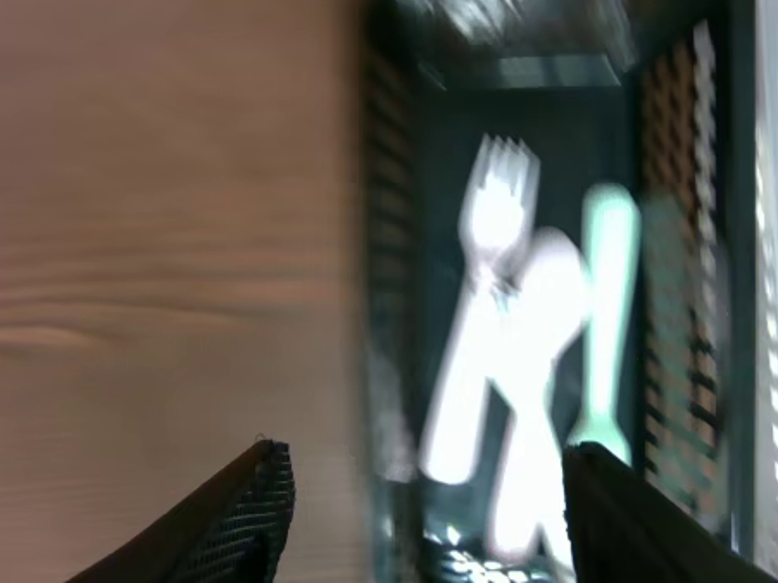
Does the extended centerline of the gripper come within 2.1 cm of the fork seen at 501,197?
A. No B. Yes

A

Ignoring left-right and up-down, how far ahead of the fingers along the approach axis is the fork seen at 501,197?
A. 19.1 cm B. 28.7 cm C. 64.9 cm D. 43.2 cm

A

